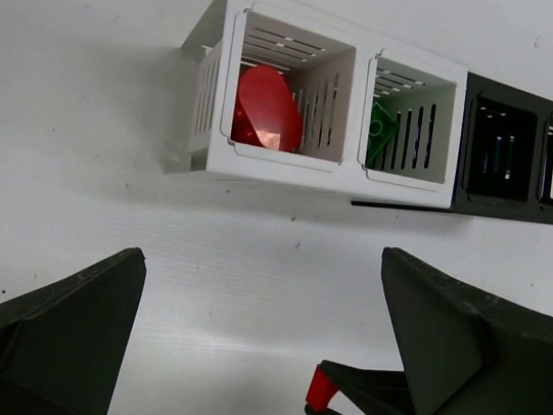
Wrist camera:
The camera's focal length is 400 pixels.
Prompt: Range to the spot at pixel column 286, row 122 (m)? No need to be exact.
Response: 0.29 m

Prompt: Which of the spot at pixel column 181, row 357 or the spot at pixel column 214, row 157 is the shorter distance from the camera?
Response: The spot at pixel column 214, row 157

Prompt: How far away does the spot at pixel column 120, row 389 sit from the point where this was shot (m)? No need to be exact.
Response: 0.32 m

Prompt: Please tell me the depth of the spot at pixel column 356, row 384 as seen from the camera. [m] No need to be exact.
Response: 0.28 m

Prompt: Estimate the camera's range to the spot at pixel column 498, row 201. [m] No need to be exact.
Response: 0.32 m

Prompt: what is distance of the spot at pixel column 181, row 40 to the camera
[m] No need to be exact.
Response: 0.33 m

